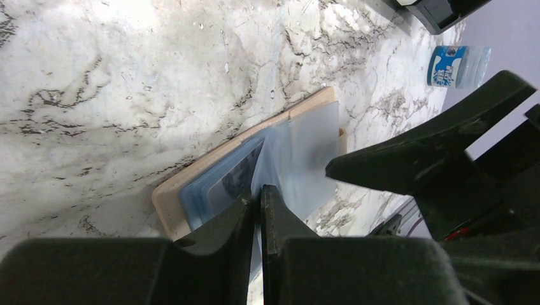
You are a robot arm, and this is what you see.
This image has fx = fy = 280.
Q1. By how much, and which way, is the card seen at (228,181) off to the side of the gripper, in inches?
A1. Left 0.7 in

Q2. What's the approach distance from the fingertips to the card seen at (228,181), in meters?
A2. 0.006 m

